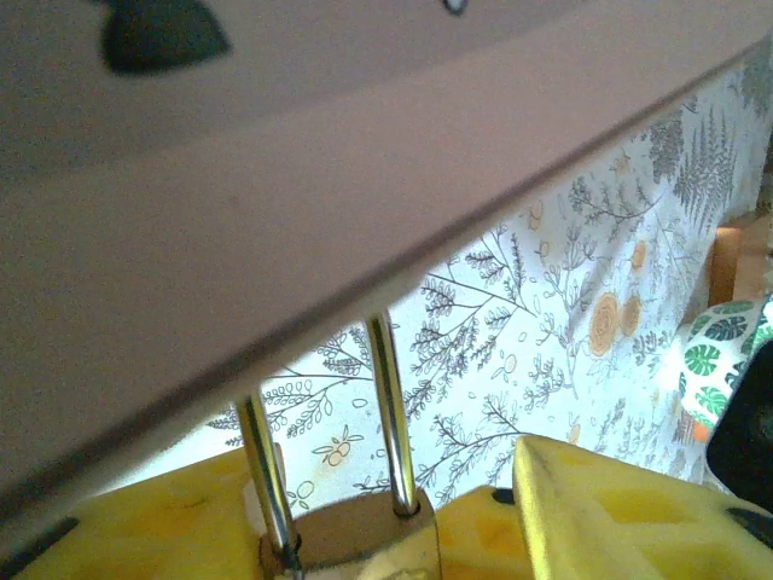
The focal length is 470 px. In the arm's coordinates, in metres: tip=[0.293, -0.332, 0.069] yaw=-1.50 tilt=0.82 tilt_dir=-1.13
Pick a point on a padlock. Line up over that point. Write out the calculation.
Padlock: pixel (362, 538)
Where the gripper would land: (269, 394)
Offset right in the image ≈ -0.018 m, ignoring height (the point only appears right of the landing spot because of the viewpoint)
Offset up in the image ≈ -0.002 m
Image right, in the arm's axes = (cos(yaw), sin(yaw)) = (cos(-1.50), sin(-1.50)) = (0.071, -0.997)
Image up, in the arm's axes = (-sin(yaw), cos(yaw)) = (0.997, 0.071)
Move = offset right · image right + offset up · image up = -0.018 · (0.071, -0.997) + (-0.002) · (0.997, 0.071) = (-0.003, 0.018) m
New position = tip + move = (0.293, -0.332) + (-0.003, 0.018) = (0.290, -0.314) m
Length of the move = √((-0.003)² + 0.018²) = 0.018 m
Lined up already (within 0.02 m)? 0.018 < 0.02, so yes
